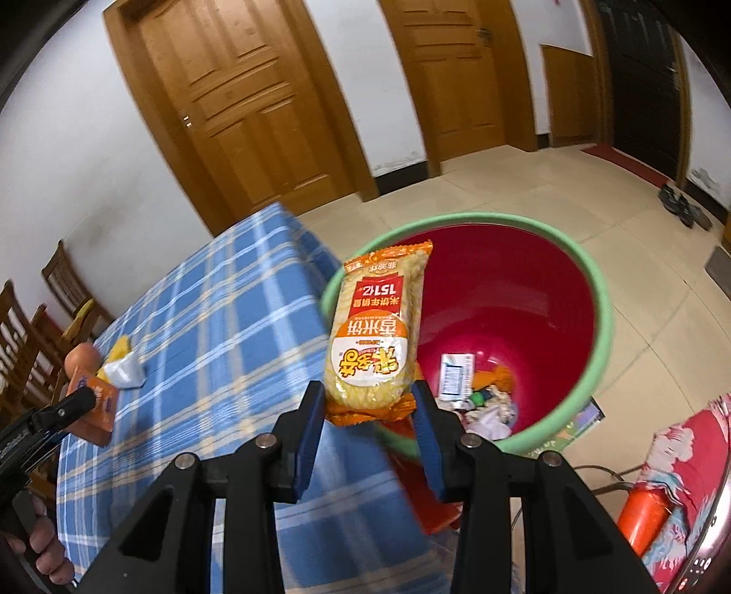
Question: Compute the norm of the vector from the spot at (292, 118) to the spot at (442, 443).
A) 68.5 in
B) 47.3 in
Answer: A)

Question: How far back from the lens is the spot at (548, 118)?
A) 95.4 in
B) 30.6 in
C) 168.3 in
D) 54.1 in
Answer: D)

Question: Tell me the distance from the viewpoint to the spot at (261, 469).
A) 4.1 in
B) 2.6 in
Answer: B)

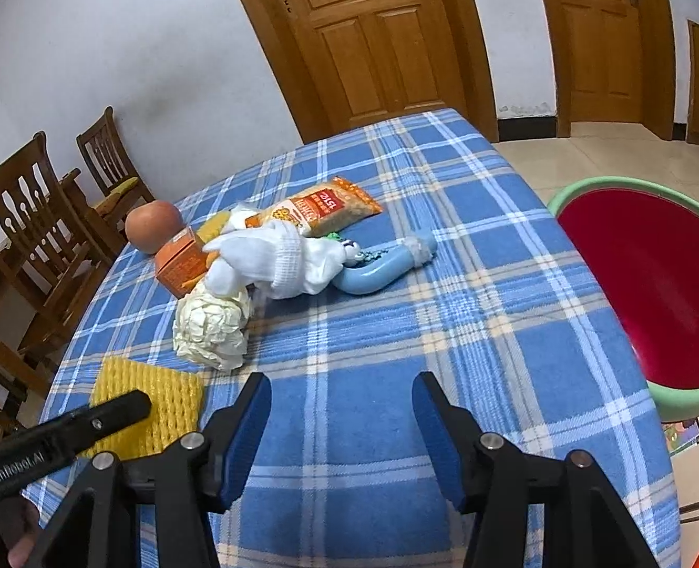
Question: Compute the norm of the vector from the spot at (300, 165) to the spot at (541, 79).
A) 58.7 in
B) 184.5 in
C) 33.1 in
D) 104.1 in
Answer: A)

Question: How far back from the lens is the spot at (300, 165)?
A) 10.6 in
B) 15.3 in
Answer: B)

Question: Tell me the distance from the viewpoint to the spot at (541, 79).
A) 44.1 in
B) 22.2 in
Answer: A)

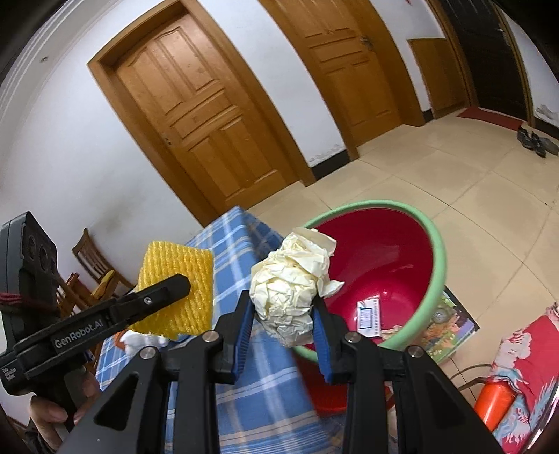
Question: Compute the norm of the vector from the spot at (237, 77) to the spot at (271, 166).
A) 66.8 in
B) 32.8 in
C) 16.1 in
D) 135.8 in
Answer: B)

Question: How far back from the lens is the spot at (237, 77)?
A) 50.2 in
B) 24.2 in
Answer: A)

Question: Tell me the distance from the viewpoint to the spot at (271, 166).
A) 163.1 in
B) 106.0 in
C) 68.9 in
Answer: C)

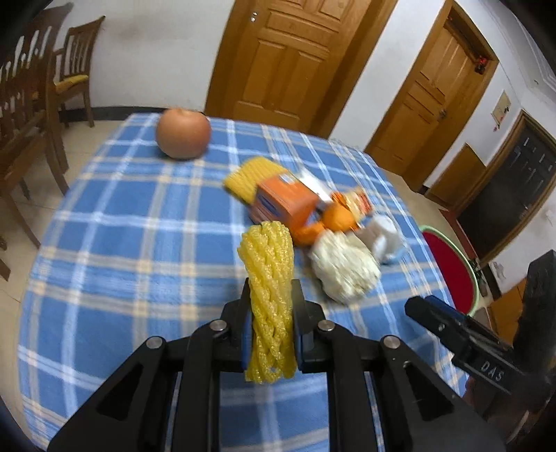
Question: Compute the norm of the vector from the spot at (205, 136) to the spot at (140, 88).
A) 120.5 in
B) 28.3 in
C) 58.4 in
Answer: C)

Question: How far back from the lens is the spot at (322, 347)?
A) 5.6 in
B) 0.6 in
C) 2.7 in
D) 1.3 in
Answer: C)

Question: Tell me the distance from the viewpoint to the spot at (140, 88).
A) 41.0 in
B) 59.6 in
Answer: A)

